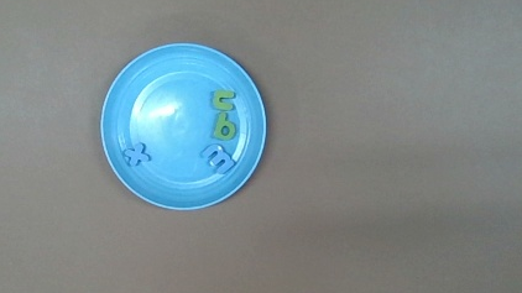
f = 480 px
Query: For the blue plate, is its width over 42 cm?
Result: No
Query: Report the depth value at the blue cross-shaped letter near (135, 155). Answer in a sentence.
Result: The depth is 59.9 cm.
